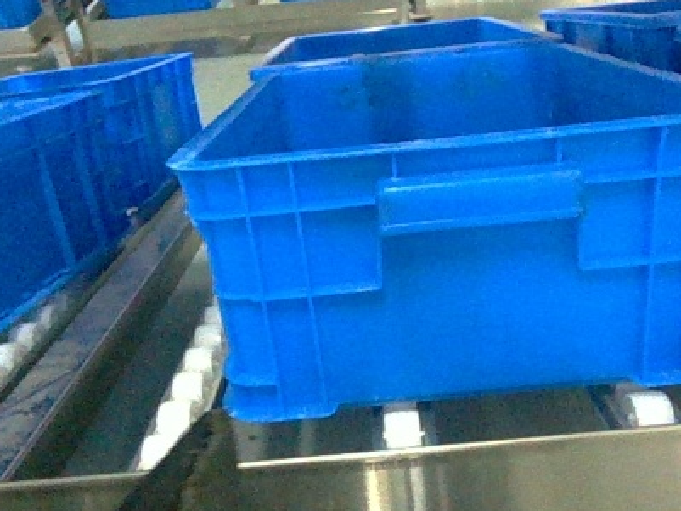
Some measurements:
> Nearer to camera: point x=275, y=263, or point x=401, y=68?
point x=275, y=263
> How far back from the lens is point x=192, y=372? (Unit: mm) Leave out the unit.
504
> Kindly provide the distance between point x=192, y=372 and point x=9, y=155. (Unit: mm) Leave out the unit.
258
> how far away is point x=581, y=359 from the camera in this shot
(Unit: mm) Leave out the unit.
402
